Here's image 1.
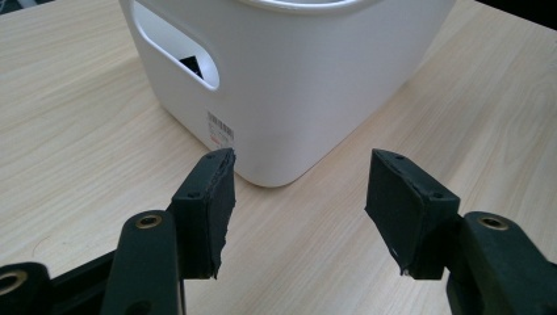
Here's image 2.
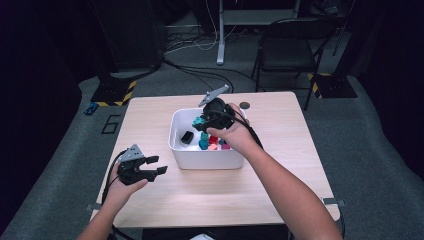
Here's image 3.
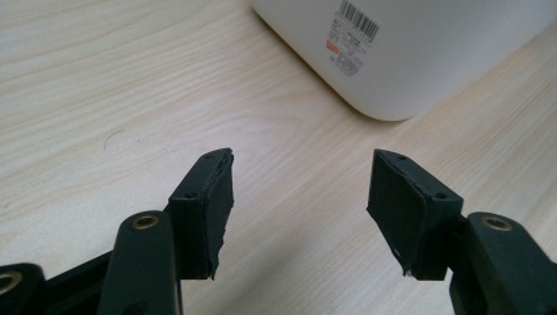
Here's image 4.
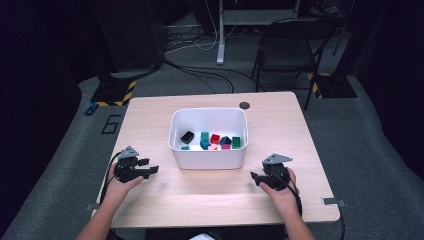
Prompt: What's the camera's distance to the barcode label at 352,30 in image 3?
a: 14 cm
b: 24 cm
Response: a

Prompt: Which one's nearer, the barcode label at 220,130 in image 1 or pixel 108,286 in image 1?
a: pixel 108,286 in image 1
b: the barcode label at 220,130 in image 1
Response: a

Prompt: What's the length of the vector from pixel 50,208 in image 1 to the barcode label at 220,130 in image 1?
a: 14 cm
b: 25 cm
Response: a

